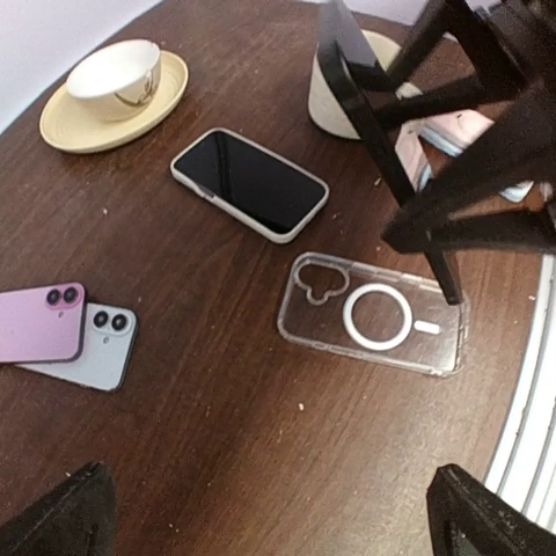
Suppose a haze effect is added that grows stronger toward the bottom of the picture; which of the white mug located at (115, 97) or the purple phone located at (33, 324) looks hazier? Format: JSON Answer: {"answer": "the purple phone"}
If the gripper ignored the item closer to the image's bottom edge, which of the purple phone located at (33, 324) or the white mug located at (115, 97) would it pick? Format: JSON Answer: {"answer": "the white mug"}
